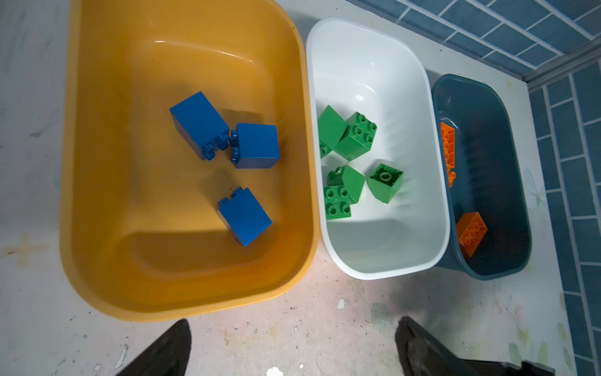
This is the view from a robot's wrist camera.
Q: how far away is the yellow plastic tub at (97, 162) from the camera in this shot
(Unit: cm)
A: Maybe 14.7 centimeters.
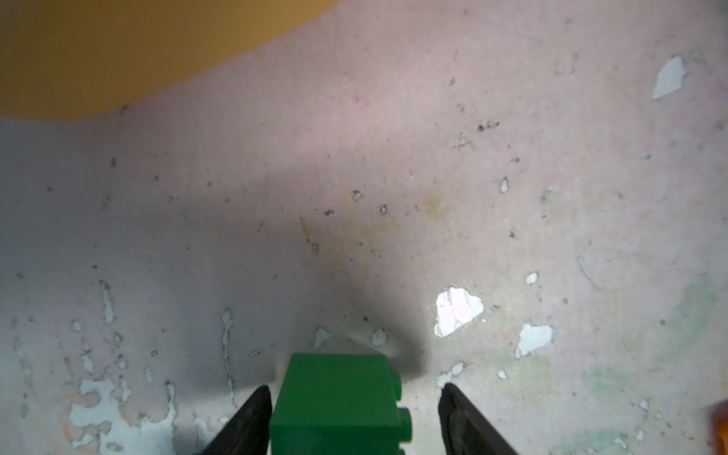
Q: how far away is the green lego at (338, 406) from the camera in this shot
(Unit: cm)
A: Maybe 8.0 centimeters.
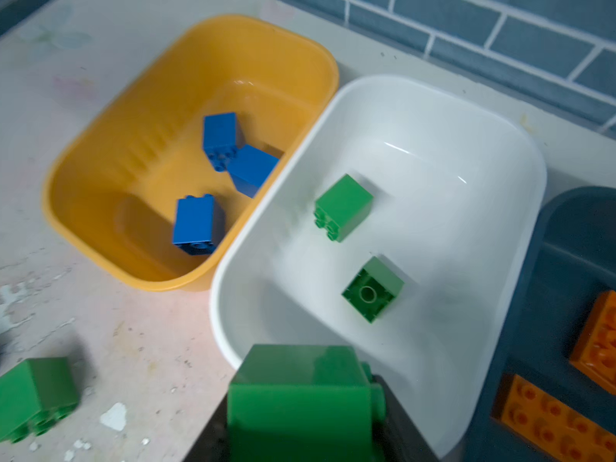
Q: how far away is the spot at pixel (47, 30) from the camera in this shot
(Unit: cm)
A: Maybe 37.5 centimeters.
